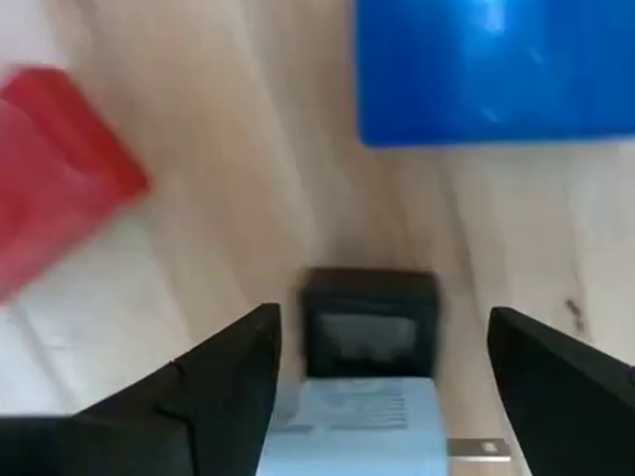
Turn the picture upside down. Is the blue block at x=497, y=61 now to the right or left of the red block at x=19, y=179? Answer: Left.
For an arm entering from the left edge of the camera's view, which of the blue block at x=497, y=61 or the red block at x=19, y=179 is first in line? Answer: The red block.
